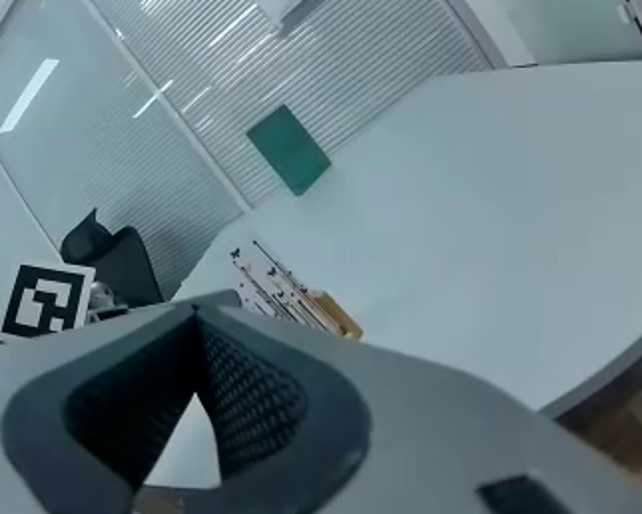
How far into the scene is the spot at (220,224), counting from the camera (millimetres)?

1250 millimetres

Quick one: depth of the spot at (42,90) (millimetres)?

879 millimetres

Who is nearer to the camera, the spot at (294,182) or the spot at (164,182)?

the spot at (294,182)

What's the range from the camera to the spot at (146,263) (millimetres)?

1033 millimetres

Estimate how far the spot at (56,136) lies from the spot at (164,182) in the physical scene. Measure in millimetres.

665 millimetres

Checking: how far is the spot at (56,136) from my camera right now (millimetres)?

1003 millimetres

